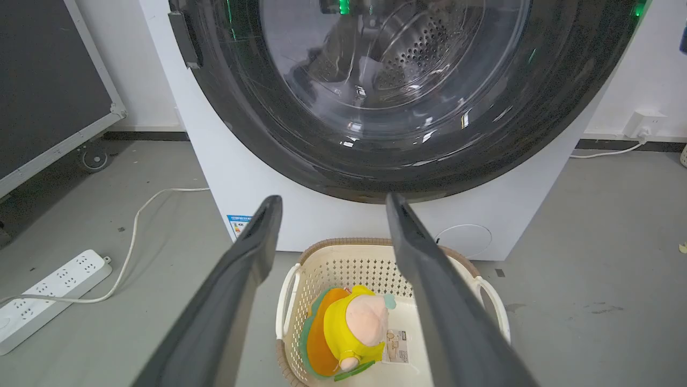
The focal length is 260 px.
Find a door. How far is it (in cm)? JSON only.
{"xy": [300, 140], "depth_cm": 37.7}
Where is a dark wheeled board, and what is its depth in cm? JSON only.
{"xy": [48, 81], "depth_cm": 72.3}
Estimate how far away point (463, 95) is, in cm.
36.0
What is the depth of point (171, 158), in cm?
99.5
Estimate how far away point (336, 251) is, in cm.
46.6
